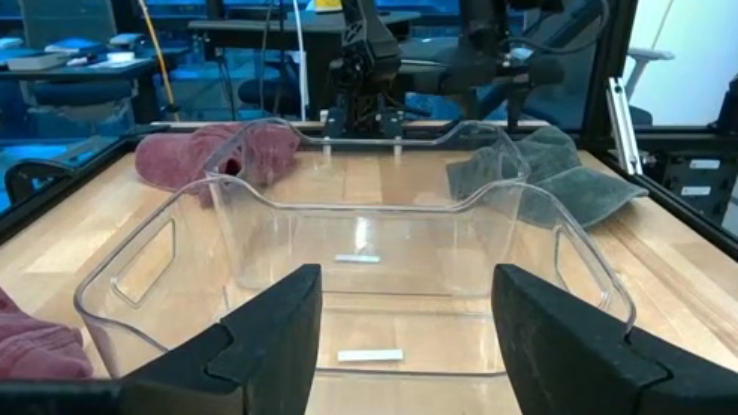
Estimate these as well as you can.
Guess how far the surface at (644, 128) is from the lens.
A. 30.4 inches
B. 51.8 inches
C. 17.9 inches
A.

Guess how far the surface at (47, 286) is from the lens.
A. 16.2 inches
B. 27.9 inches
A.

Guess how far the surface at (452, 360) is from the lens.
A. 13.2 inches
B. 7.6 inches
C. 23.1 inches
A.

